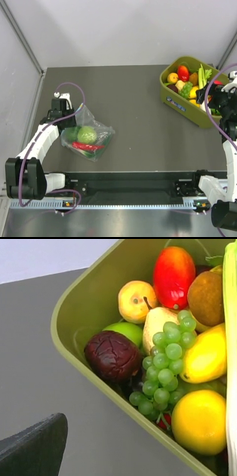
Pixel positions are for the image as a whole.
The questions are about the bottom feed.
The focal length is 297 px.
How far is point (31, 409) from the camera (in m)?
0.51
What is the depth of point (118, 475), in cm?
43.2
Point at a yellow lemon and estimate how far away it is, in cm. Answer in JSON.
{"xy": [204, 354], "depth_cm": 34.1}
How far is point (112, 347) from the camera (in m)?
0.35
